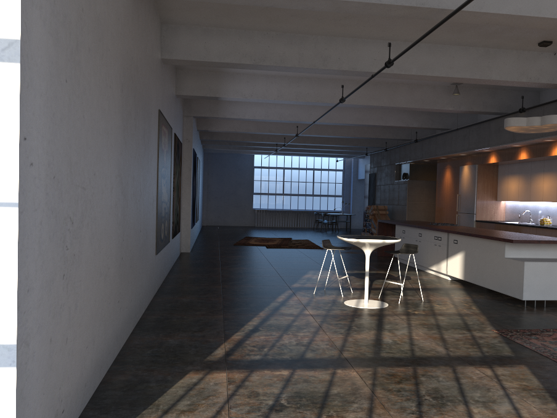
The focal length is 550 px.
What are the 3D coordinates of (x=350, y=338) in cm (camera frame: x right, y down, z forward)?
(77, 137, 573)

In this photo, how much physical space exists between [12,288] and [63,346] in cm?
90

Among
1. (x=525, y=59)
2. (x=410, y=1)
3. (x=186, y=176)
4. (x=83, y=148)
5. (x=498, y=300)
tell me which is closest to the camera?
(x=83, y=148)

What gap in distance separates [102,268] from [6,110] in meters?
2.05

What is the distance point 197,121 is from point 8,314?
48.4ft

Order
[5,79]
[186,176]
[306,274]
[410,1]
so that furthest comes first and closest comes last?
[186,176] > [306,274] > [410,1] > [5,79]

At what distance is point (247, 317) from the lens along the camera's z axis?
6632mm

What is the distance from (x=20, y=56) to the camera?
241 cm

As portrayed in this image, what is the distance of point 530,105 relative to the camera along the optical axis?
11.9 metres

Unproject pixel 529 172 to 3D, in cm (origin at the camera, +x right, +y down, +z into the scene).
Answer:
(569, -82, 1218)

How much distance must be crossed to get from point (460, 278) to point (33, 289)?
27.2 feet

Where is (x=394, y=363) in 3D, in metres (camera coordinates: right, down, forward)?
(1.05, 1.40, 4.89)

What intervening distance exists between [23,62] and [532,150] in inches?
426

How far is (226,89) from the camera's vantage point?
11128 mm

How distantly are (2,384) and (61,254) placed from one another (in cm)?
85

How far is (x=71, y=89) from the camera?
326cm

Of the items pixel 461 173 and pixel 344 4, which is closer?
pixel 344 4

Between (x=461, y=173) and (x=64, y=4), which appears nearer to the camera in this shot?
(x=64, y=4)

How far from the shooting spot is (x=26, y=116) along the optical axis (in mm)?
2501

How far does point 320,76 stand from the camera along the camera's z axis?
441 inches

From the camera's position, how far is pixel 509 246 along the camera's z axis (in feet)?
26.8

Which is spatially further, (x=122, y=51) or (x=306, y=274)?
(x=306, y=274)

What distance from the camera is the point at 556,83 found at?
8840mm
